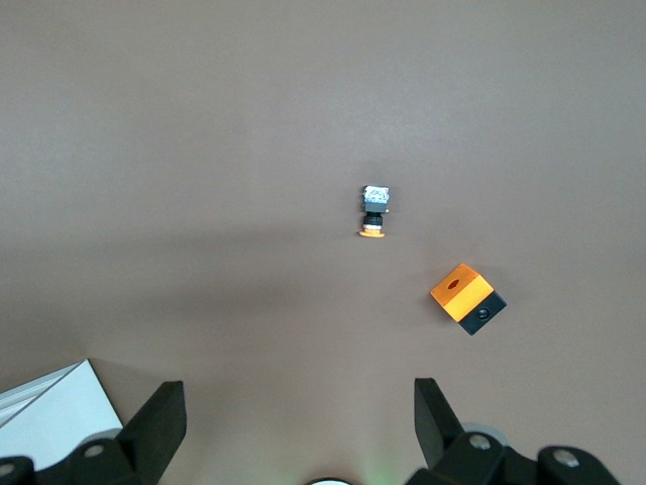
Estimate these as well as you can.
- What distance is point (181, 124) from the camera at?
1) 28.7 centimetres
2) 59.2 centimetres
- 2
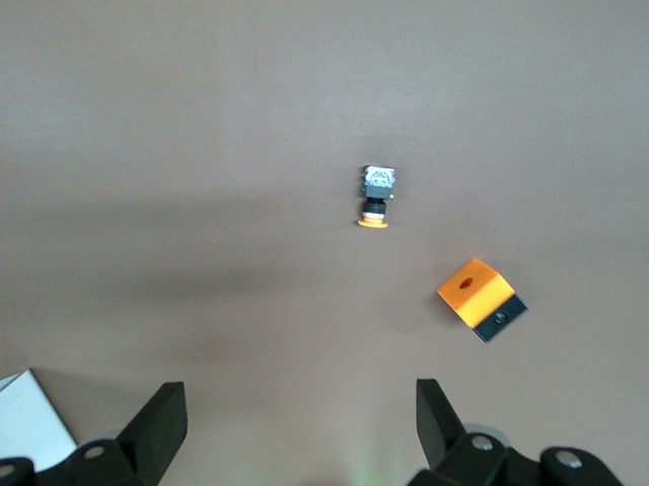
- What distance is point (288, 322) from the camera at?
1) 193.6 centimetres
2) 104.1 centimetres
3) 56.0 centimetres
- 3
